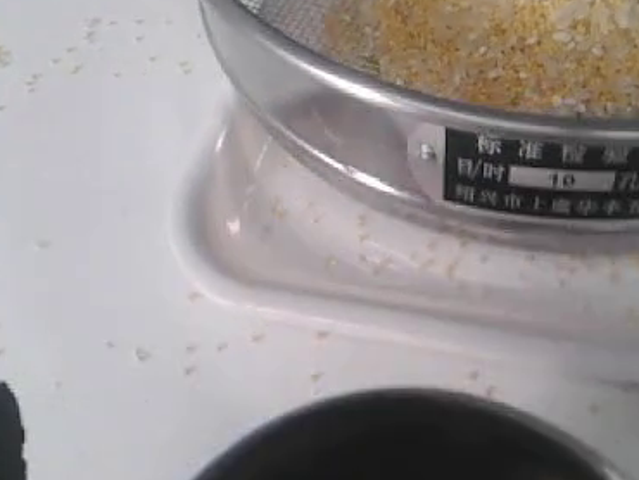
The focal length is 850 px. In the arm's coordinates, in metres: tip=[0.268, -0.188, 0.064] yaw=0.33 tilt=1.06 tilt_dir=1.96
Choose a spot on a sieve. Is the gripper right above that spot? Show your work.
Sieve: pixel (356, 130)
Going straight down, the gripper lands at: (348, 438)
Offset right in the image ≈ 0.000 m
Offset up in the image ≈ 0.075 m
Image right, in the arm's axes = (cos(yaw), sin(yaw)) = (cos(0.33), sin(0.33)) = (0.946, 0.324)
Image up, in the arm's axes = (-sin(yaw), cos(yaw)) = (-0.324, 0.946)
Move = offset right × image right + offset up × image up = 0.000 × (0.946, 0.324) + 0.075 × (-0.324, 0.946) = (-0.024, 0.071) m
New position = tip + move = (0.268, -0.188) + (-0.024, 0.071) = (0.244, -0.117) m
Length of the move = √((-0.024)² + 0.071²) = 0.075 m
Lined up (within 0.02 m)? 0.075 ≥ 0.02, so no
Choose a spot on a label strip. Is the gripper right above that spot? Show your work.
Label strip: pixel (632, 166)
Going straight down, the gripper lands at: (348, 438)
Offset right in the image ≈ 0.054 m
Offset up in the image ≈ 0.061 m
Image right, in the arm's axes = (cos(yaw), sin(yaw)) = (cos(0.33), sin(0.33)) = (0.946, 0.324)
Image up, in the arm's axes = (-sin(yaw), cos(yaw)) = (-0.324, 0.946)
Move = offset right × image right + offset up × image up = 0.054 × (0.946, 0.324) + 0.061 × (-0.324, 0.946) = (0.031, 0.075) m
New position = tip + move = (0.268, -0.188) + (0.031, 0.075) = (0.299, -0.113) m
Length of the move = √(0.031² + 0.075²) = 0.081 m
Lined up (within 0.02 m)? 0.081 ≥ 0.02, so no
